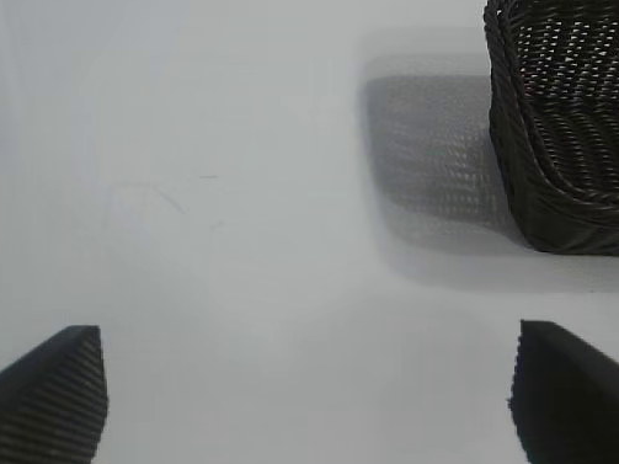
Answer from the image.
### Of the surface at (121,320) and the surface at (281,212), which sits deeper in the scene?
the surface at (281,212)

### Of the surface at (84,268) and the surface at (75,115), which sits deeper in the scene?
the surface at (75,115)

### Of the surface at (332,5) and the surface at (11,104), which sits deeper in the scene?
the surface at (332,5)

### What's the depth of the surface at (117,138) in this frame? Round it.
approx. 41 centimeters

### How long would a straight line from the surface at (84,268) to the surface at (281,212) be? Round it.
approx. 12 centimeters

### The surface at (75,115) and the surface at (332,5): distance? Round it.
approx. 23 centimeters

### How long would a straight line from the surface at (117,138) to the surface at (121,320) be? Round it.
approx. 14 centimeters

